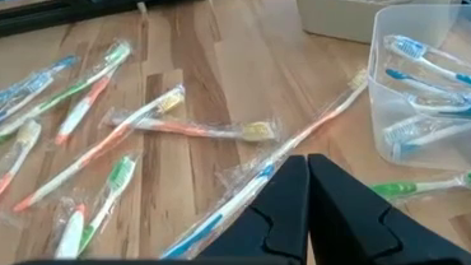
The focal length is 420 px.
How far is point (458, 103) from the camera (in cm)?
35.1
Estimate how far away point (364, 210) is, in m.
0.072
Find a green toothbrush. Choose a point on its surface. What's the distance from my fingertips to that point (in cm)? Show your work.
Where the fingertips would meet: pixel (313, 169), depth ≈ 10.9 cm
Green toothbrush: pixel (121, 173), depth ≈ 36.1 cm
Ahead = object depth - fingertip depth = 36.1 - 10.9 = 25.2 cm
Right of the fingertips ≈ -14.3 cm
Down from the fingertips ≈ 4.7 cm
Total distance = sqrt(ahead^2 + right^2 + down^2) = sqrt(25.2^2 + (-14.3)^2 + 4.7^2) = 29.4 cm
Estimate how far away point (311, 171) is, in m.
0.093
